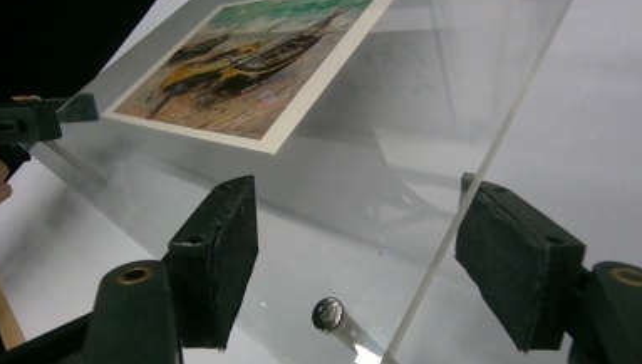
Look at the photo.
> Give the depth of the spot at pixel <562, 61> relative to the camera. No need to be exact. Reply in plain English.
From where the picture was taken, the spot at pixel <562, 61> is about 16 centimetres away.
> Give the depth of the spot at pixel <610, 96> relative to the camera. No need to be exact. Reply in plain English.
From where the picture was taken, the spot at pixel <610, 96> is about 14 centimetres away.
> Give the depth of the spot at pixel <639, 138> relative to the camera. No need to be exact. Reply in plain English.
From where the picture was taken, the spot at pixel <639, 138> is about 13 centimetres away.
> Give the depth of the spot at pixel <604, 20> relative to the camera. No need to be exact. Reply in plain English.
From where the picture was taken, the spot at pixel <604, 20> is about 15 centimetres away.
